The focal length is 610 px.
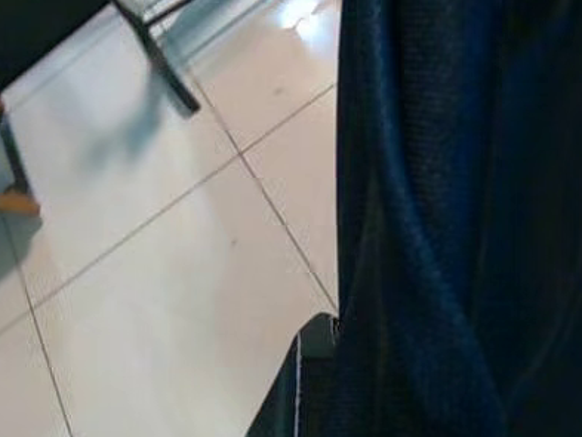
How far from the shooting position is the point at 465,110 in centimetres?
6.3

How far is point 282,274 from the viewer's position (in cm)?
102.0

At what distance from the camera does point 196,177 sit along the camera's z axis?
1208 mm

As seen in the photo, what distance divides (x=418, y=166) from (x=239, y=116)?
1182 millimetres

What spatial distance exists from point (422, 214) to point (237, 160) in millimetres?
1126

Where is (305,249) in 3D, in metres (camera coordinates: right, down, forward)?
(0.025, 0.053, 1.013)

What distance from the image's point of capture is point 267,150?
1142 mm

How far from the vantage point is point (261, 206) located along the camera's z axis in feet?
3.605

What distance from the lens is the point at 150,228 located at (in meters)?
1.209

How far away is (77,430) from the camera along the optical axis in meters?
1.070

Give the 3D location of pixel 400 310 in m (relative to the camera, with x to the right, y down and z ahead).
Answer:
(0.011, 0.009, 0.060)

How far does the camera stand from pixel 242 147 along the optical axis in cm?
118.6

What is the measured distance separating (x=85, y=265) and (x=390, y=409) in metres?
1.271

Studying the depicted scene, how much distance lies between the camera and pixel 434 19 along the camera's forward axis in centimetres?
6.4

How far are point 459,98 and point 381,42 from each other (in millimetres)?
10

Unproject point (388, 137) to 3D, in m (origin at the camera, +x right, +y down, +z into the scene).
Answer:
(0.010, -0.009, 0.064)

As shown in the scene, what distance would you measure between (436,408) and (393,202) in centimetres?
2.1
